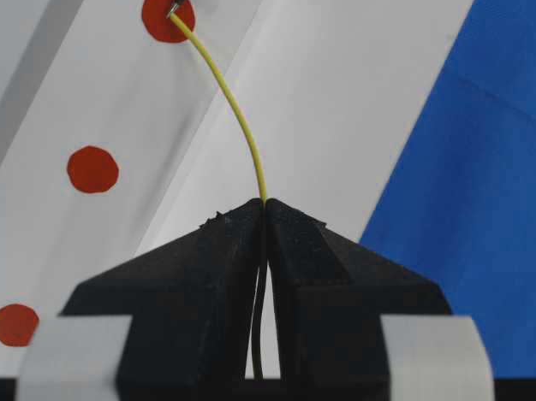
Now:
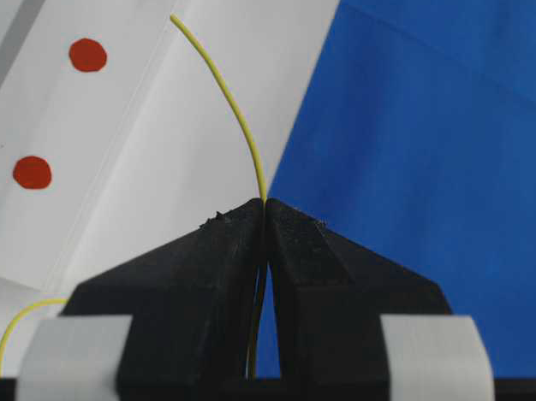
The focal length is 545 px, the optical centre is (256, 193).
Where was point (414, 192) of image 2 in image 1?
[507, 319]
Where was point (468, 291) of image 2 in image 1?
out of view
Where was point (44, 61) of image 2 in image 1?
[34, 179]
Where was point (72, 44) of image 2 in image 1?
[72, 155]
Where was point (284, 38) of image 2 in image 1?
[364, 120]
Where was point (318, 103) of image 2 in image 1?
[399, 205]
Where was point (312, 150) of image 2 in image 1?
hidden
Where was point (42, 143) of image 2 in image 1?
[29, 287]
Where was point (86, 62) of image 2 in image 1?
[91, 181]
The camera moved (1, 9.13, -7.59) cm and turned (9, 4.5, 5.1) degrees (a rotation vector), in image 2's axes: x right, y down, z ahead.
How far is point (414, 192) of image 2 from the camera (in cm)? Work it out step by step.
Match in image 1: (507, 319)
Lens distortion: small
Without the rotation = (507, 319) rotated by (-9, -4.5, -5.1) degrees = (481, 385)
Disparity in y = 385 - 192 = 193 px
Pixels from centre = 385 - 193 = 192 px
Depth = (focal length * move down - pixels from centre * move ahead) / disparity = (545 * 9.13 - 192 * (-7.59)) / 193 = (4975.85 - (-1457.28)) / 193 = 6433.13 / 193 = 33.3 cm
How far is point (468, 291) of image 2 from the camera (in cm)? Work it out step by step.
Match in image 1: out of view, so can't triangulate
Depth by eye ~ 33.3 cm
